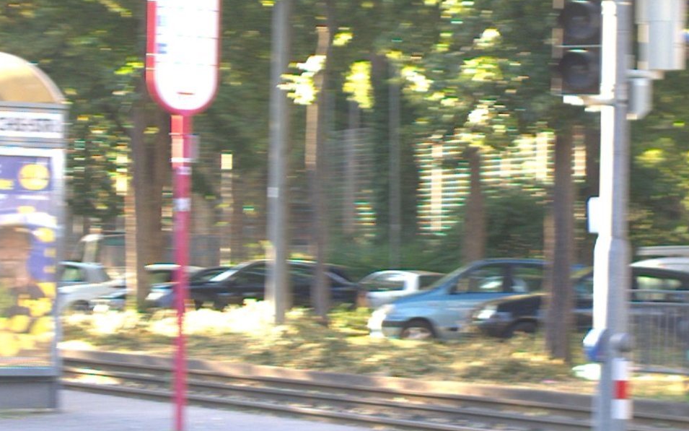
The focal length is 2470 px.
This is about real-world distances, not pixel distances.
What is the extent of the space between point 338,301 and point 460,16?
14.5ft

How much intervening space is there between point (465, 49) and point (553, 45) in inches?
198

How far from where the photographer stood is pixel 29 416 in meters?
20.0

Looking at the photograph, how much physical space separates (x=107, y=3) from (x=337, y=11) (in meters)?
9.42

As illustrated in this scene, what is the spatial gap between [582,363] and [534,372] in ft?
2.00

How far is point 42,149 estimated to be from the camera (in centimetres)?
2024

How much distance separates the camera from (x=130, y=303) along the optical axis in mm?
43586

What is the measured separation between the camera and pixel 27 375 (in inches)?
794

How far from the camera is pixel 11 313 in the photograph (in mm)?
20091

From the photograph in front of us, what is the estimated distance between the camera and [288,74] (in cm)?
4001

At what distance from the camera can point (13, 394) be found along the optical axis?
66.2ft

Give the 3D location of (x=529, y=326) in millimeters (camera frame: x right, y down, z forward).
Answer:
(2608, 1558, 34986)

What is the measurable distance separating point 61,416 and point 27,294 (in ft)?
3.38

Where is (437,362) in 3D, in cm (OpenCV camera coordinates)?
(113, 177, 3010)

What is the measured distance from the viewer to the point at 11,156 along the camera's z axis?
20100 millimetres

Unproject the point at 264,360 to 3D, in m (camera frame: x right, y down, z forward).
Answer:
(-1.06, 1.92, 32.87)

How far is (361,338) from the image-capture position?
3371 cm

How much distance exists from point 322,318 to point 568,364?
6218 mm
